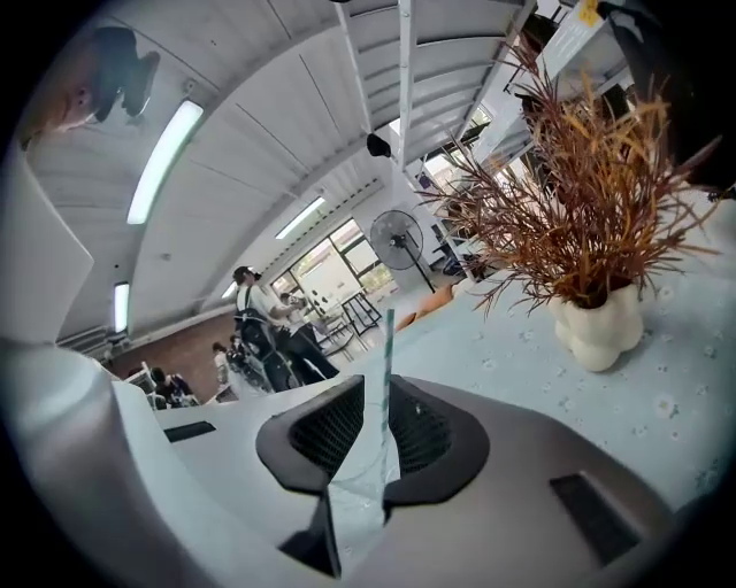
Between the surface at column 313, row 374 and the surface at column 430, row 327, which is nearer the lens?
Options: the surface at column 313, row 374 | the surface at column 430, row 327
the surface at column 430, row 327
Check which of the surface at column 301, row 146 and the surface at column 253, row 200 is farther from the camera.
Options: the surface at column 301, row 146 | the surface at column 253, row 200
the surface at column 253, row 200
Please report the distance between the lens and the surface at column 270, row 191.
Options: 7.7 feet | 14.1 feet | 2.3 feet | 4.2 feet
7.7 feet
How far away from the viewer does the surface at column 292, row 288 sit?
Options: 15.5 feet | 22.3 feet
15.5 feet
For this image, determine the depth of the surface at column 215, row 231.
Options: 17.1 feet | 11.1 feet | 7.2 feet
7.2 feet
